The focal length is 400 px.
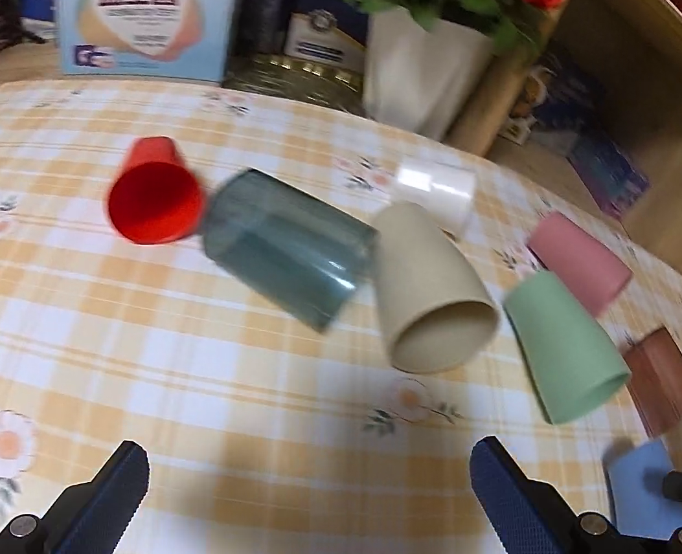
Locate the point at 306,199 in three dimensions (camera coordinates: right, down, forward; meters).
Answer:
(-0.020, -0.047, 0.233)

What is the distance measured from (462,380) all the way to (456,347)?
0.082 ft

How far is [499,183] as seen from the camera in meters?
0.480

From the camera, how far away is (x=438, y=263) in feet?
0.751

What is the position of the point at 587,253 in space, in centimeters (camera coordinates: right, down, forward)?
(24.1, -3.0, 33.6)

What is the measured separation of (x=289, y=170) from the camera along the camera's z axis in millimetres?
358

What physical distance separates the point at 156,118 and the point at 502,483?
428 millimetres

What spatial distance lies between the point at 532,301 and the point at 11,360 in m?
0.358

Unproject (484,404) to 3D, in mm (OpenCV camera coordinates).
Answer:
(101, 85, 253)

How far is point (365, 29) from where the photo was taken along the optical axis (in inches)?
23.78

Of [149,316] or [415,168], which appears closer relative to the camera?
[149,316]

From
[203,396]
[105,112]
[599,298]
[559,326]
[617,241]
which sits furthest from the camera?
[617,241]

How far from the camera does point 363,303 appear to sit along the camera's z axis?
277mm

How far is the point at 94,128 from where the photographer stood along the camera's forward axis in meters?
0.333

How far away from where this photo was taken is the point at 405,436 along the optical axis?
0.221m

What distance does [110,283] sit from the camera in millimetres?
227

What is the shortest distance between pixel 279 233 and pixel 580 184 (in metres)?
0.739

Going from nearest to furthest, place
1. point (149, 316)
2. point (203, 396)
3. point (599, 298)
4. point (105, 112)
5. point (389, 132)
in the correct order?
point (203, 396)
point (149, 316)
point (599, 298)
point (105, 112)
point (389, 132)

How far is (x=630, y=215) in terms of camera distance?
0.641 meters

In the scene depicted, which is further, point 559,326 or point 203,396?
point 559,326

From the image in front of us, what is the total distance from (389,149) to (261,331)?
0.958 feet

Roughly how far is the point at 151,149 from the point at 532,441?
0.337 m
